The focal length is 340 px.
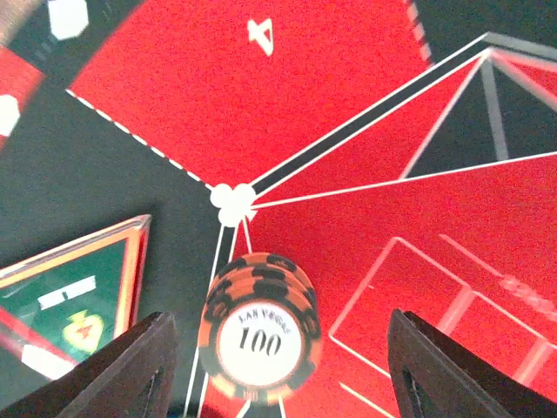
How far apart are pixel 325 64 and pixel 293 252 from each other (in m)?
0.070

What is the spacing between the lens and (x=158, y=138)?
121 mm

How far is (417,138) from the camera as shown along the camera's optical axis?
0.415ft

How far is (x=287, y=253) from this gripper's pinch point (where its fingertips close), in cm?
3.5

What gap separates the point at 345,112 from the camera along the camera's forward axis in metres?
0.125

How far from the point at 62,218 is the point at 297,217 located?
0.275 feet

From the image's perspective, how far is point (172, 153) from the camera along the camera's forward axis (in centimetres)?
12.2

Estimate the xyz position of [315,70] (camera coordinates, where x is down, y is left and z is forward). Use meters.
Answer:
(-0.050, -0.014, 0.124)

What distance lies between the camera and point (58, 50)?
0.119 metres

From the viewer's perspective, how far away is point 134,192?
0.397ft

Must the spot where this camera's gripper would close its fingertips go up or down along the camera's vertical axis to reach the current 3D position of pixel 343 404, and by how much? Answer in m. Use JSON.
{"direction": "down", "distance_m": 0.039}

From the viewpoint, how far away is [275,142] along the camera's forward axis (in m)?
0.124

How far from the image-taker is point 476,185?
12.8cm

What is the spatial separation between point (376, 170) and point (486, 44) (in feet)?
0.210

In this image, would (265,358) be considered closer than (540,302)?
Yes

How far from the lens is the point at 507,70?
5.03 inches

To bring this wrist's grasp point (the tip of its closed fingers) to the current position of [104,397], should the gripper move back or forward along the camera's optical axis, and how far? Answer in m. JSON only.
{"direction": "back", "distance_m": 0.036}

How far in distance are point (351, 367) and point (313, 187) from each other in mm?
69

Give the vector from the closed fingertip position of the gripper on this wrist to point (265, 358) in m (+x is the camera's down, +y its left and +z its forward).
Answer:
(0.013, 0.005, 0.012)

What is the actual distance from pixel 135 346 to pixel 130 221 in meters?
0.057

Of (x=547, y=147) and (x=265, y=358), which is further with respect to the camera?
(x=547, y=147)

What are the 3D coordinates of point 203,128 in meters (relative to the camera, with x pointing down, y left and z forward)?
(-0.029, 0.026, 0.122)

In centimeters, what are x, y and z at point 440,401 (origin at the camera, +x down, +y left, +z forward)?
(3.8, -3.2, 6.6)

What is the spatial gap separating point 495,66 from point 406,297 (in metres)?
0.094
